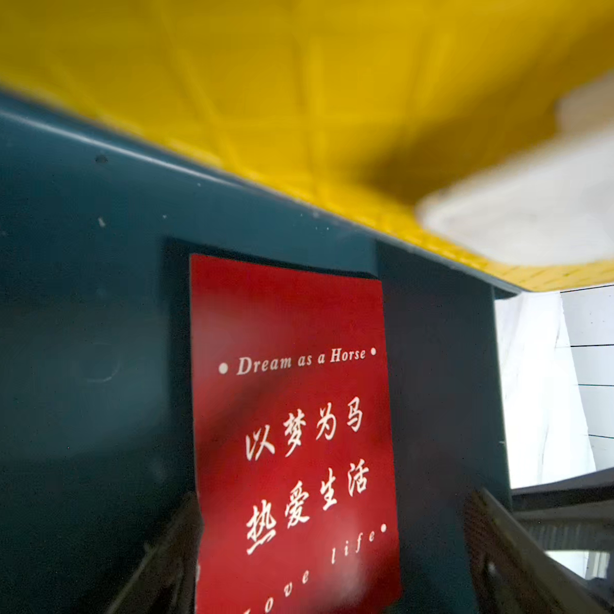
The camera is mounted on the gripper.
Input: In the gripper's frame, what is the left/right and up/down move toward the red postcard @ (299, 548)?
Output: Left by 0.3 inches, then down by 1.3 inches.
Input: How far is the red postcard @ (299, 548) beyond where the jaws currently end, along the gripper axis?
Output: 0.3 inches.
